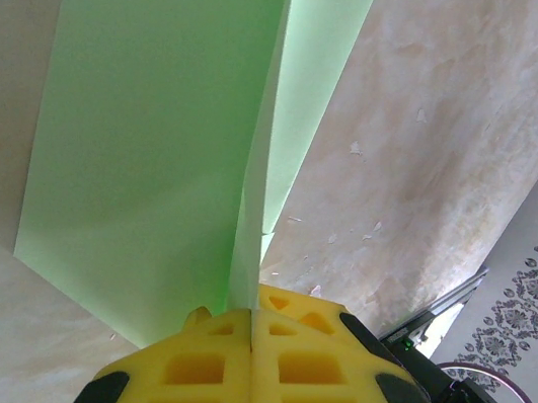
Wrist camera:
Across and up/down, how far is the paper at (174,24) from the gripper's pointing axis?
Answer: left 18 millimetres, up 65 millimetres
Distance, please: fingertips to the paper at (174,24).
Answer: 75 millimetres
